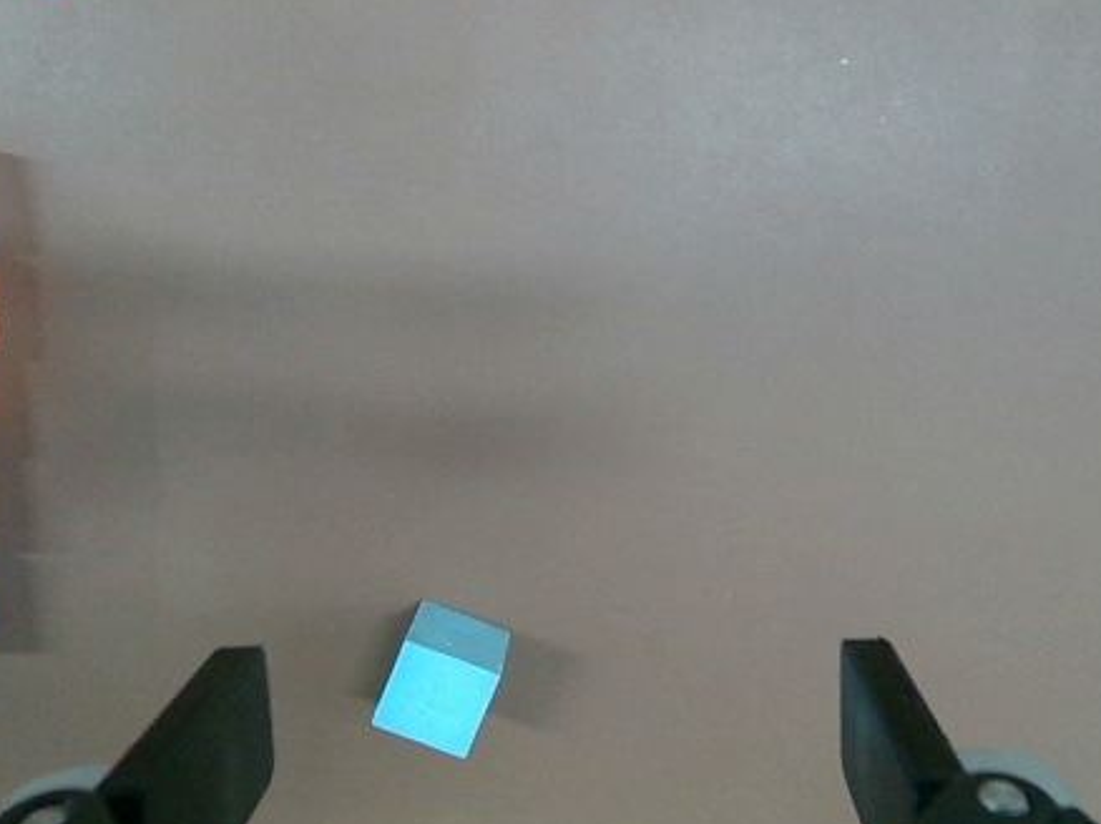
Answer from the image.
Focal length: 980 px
Query: Do you know how wide the light-blue cube at column 446, row 679 is in millimetres? Leave out the unit.
Result: 60
Query: Can you tell how far the light-blue cube at column 446, row 679 is from the camera in millimetres? Leave out the unit.
Result: 577
